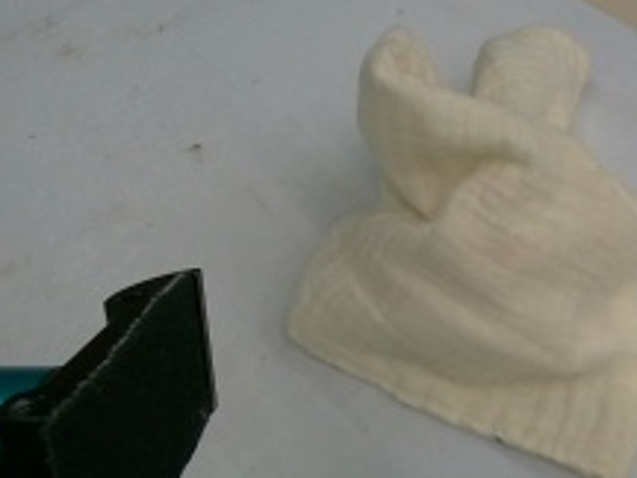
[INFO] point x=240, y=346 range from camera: 0.254 metres
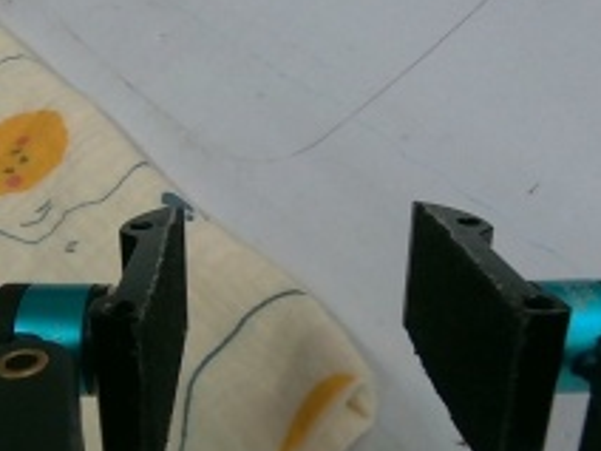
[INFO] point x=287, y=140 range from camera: 0.191 metres
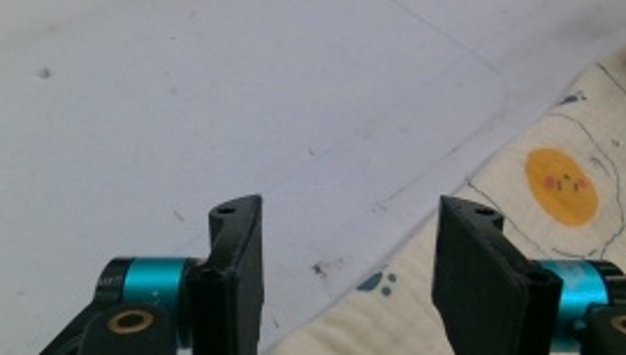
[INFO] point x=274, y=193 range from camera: 0.208 metres
